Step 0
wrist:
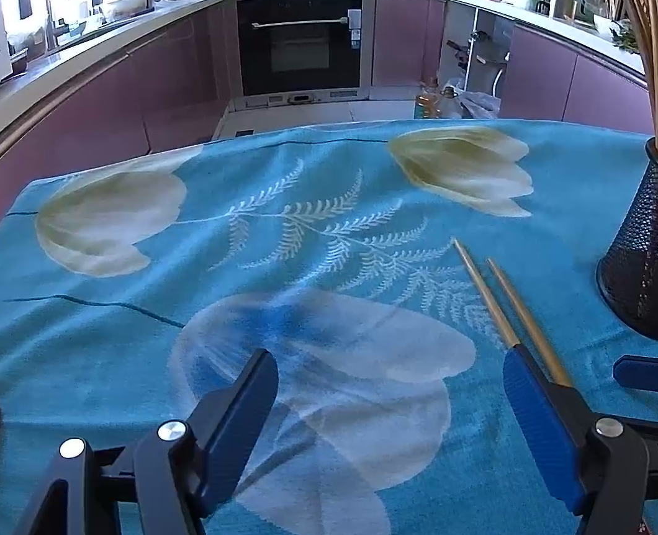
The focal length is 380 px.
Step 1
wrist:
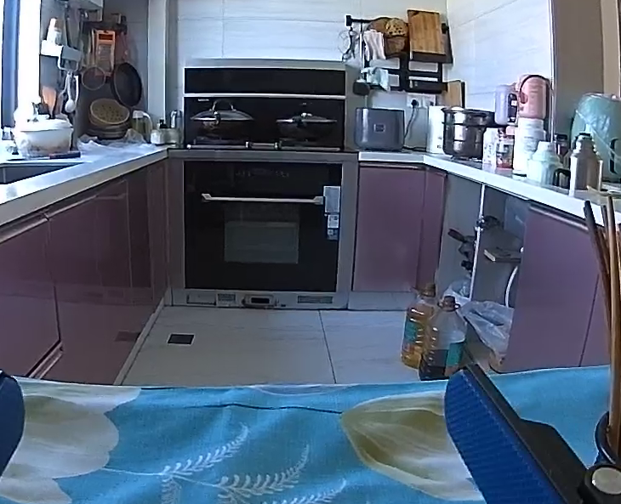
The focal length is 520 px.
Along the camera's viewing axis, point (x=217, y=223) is 244.7 centimetres out.
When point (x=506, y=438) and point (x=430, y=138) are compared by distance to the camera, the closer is point (x=506, y=438).
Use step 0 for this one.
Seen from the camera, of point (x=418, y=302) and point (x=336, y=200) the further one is point (x=336, y=200).
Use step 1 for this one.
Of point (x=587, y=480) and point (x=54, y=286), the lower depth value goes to point (x=587, y=480).
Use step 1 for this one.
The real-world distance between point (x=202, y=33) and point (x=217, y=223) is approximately 113.2 centimetres.
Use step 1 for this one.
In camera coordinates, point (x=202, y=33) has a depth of 271.9 centimetres.
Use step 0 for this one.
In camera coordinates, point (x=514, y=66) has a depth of 115.3 centimetres.
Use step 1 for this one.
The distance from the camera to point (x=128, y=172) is 178.0 centimetres.
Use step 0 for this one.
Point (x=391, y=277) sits 21.4 centimetres from the camera.
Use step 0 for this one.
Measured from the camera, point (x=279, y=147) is 29.6 centimetres away.
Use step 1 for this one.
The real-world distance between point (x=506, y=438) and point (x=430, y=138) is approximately 273.0 centimetres.
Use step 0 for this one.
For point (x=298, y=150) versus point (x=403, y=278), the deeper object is point (x=298, y=150).
